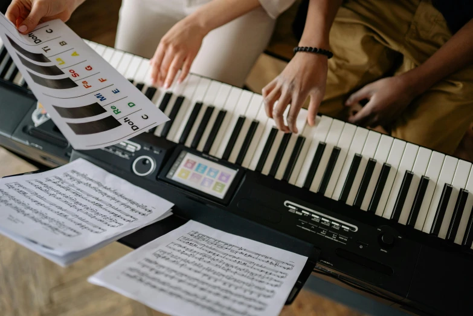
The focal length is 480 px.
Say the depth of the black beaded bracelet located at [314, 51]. 80.5 centimetres from the camera.
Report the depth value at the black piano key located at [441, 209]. 72.1 centimetres, roughly.
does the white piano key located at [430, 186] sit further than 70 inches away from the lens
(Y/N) N
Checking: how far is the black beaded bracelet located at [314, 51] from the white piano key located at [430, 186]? They're about 28.7 centimetres apart.
